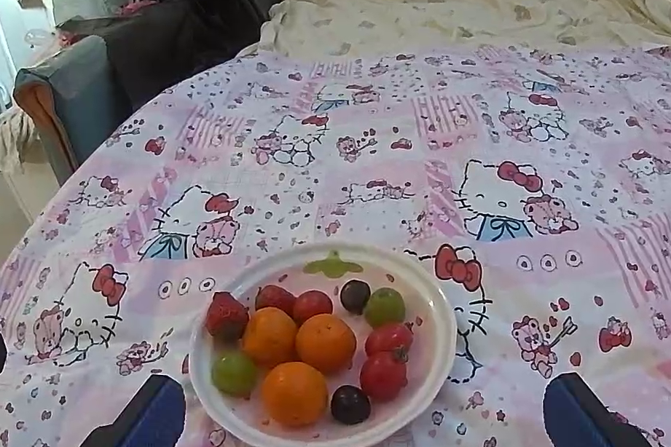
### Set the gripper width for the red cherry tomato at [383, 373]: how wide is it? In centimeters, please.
3.1 cm

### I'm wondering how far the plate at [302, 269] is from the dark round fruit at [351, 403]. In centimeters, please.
14.4 cm

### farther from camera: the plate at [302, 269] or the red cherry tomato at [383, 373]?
the plate

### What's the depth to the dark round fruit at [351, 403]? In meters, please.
0.286 m

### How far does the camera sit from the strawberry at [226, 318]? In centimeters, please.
32.8 cm

